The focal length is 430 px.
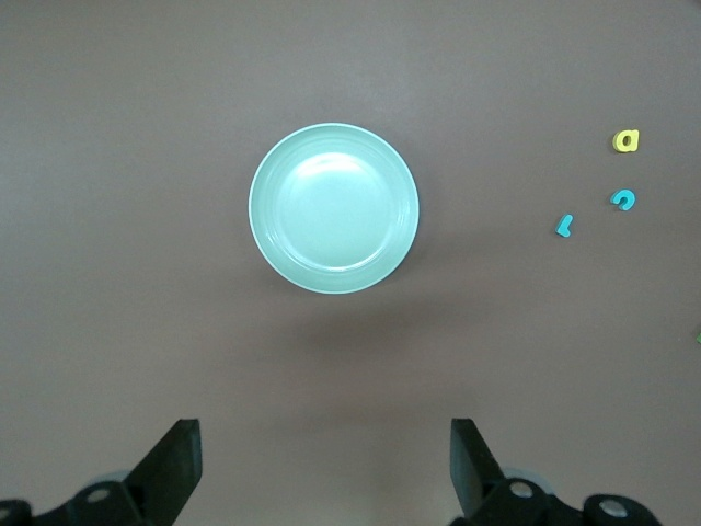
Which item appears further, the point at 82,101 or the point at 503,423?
the point at 503,423

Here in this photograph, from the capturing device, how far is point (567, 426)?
57.3cm

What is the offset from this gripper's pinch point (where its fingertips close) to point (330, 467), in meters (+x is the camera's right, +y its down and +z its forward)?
(-0.023, 0.217, 0.427)

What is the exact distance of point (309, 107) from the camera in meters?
0.490

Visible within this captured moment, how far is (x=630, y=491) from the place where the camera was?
59.4 cm

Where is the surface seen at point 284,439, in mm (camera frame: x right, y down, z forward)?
(-96, 237, 583)

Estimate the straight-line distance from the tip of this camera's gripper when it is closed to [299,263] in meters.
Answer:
0.363

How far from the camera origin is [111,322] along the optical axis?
55.0 centimetres

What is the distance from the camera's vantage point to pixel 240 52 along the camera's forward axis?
0.478m

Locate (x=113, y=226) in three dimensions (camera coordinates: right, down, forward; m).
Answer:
(-0.298, -0.051, 0.523)

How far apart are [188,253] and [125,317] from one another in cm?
12.4

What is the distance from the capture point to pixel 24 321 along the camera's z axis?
1.807 feet

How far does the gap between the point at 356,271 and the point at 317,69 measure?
0.776 feet

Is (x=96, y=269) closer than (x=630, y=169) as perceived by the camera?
No

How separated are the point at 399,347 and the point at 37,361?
482 mm

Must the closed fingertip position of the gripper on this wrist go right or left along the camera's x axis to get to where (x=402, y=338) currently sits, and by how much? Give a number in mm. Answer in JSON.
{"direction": "right", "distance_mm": 73}

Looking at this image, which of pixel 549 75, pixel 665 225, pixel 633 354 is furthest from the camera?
pixel 633 354

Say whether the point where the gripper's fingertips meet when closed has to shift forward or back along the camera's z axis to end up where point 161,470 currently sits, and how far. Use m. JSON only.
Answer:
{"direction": "back", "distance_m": 0.046}

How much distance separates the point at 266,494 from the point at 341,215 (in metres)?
0.414

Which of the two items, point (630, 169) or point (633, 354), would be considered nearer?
point (630, 169)

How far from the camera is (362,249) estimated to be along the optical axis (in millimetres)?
515

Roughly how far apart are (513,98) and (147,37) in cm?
42.2

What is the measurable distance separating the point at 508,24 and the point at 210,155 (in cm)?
37.0

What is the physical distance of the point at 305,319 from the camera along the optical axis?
1.789ft

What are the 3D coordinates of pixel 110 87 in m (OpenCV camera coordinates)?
(-0.282, -0.209, 0.487)

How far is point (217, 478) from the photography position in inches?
23.55

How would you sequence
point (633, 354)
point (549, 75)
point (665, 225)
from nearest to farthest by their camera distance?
point (549, 75) → point (665, 225) → point (633, 354)
